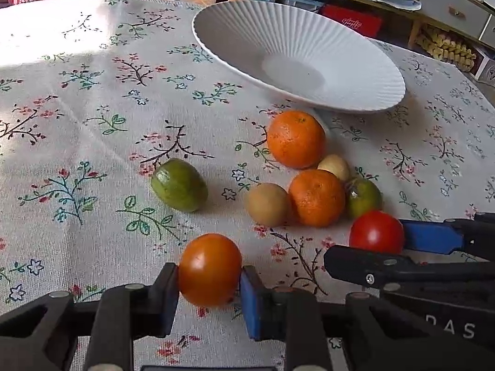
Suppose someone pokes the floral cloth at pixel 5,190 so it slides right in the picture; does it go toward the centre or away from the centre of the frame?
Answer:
toward the centre
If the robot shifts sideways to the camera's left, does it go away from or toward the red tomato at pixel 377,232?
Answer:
away from
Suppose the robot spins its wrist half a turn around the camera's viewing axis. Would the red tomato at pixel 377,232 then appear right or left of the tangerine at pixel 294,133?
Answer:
left
